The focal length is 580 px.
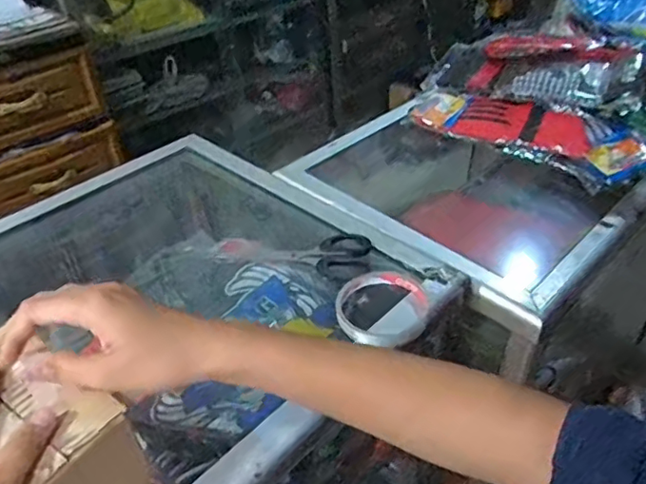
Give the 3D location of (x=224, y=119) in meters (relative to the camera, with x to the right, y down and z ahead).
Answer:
(-0.370, -0.461, 2.199)

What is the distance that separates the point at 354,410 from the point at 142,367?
131 mm

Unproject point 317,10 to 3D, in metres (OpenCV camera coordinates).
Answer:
(-0.021, -0.883, 2.209)

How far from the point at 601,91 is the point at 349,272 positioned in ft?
1.343

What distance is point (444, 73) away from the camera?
880mm

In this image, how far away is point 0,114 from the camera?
1441mm

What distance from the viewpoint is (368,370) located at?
0.361 metres

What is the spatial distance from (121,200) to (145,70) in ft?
1.446

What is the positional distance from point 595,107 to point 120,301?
61.3 cm

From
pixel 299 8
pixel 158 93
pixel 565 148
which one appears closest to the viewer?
pixel 565 148

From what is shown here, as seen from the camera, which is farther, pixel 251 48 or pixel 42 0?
pixel 251 48

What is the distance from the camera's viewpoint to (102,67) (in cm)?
188.4

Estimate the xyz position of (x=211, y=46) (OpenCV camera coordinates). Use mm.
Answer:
(-387, -684, 2038)

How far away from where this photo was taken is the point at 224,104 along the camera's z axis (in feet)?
7.067

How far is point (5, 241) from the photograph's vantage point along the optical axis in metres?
1.790

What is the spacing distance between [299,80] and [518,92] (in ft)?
5.474

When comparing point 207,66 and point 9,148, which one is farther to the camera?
point 207,66

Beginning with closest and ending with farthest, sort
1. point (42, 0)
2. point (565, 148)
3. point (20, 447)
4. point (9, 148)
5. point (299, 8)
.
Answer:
point (20, 447) < point (565, 148) < point (9, 148) < point (42, 0) < point (299, 8)

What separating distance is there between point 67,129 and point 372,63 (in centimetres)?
134.3

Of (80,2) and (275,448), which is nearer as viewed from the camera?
(275,448)

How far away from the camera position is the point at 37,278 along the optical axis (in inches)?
72.46

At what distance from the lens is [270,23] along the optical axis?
2152 millimetres

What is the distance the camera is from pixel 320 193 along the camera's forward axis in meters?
0.700
